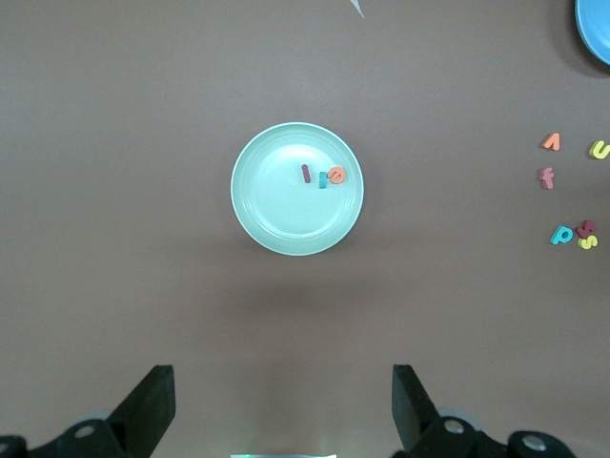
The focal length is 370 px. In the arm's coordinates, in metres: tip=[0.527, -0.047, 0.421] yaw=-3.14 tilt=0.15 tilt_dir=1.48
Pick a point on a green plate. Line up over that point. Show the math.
Green plate: at (295, 217)
Spot straight below the gripper: (304, 209)
Gap right in the picture ~ -0.014 m
Gap up in the picture ~ -0.012 m
Picture right, in the arm's axes = (cos(yaw), sin(yaw)) = (cos(-3.14), sin(-3.14)) = (-1.000, -0.002)
Picture up, in the arm's axes = (-sin(yaw), cos(yaw)) = (0.002, -1.000)
Move = gap right * picture right + gap up * picture up = -0.014 * (-1.000, -0.002) + (-0.012) * (0.002, -1.000) = (0.014, 0.012) m
New position = tip + move = (0.527, -0.047) + (0.014, 0.012) = (0.541, -0.035) m
Length of the move = sqrt(0.014**2 + 0.012**2) = 0.018 m
Already lined up (within 0.02 m)? 0.018 < 0.02, so yes
